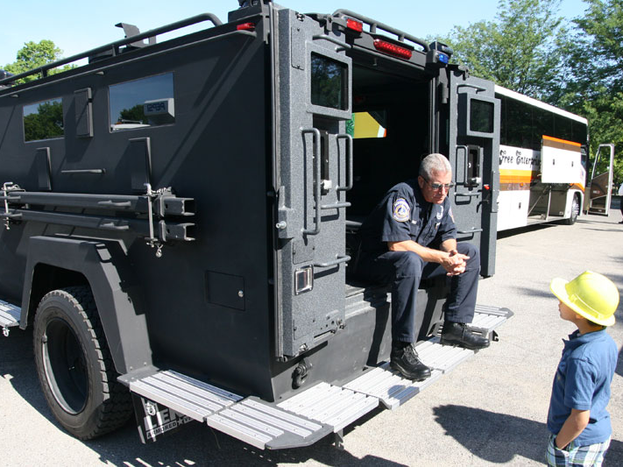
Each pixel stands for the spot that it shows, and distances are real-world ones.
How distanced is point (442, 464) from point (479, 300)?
3.92 m

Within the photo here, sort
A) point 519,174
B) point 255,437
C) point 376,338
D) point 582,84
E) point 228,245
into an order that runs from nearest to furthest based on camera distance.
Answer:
point 255,437, point 228,245, point 376,338, point 519,174, point 582,84

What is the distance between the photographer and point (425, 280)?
384 centimetres

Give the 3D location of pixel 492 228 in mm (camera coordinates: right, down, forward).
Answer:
(1692, -49, 4569)

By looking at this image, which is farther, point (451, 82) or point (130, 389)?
point (451, 82)

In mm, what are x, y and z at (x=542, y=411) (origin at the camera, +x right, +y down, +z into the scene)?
(1785, 1372, 3755)

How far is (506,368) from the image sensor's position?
15.0 feet

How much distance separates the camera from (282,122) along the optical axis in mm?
2372

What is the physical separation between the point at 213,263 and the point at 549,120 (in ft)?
48.0

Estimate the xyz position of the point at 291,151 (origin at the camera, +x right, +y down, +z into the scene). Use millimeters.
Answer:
(-97, -398, 2373)

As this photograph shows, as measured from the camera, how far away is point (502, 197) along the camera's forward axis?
39.7 feet

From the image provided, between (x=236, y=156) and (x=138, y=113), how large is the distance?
901 millimetres

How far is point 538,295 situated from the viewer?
7.10 metres

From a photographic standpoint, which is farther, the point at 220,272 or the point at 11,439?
the point at 11,439

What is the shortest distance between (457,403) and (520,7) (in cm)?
3012

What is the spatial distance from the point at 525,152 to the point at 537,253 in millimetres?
3633

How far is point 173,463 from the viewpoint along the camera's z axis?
3084 millimetres

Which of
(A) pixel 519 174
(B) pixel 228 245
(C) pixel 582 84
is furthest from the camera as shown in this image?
(C) pixel 582 84

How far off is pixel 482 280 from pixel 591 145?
18.8m

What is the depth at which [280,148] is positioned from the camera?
7.81ft

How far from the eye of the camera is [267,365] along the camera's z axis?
8.28 feet

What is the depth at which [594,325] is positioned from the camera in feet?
7.14

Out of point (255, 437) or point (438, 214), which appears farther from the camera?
point (438, 214)
